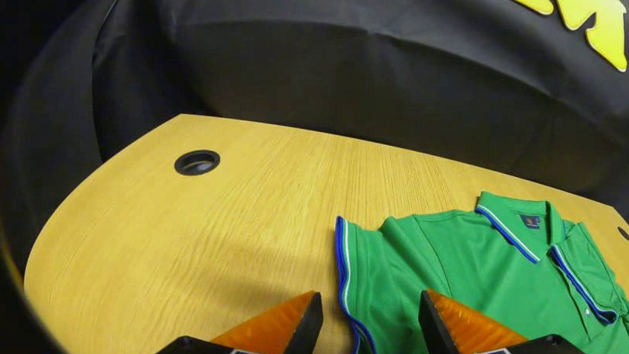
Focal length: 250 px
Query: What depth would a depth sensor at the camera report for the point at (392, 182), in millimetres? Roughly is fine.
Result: approximately 264 mm
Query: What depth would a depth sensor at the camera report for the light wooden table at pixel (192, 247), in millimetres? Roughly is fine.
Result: approximately 157 mm
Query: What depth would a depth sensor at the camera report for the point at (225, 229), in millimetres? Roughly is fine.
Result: approximately 177 mm
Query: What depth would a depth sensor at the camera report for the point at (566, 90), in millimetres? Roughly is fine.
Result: approximately 214 mm
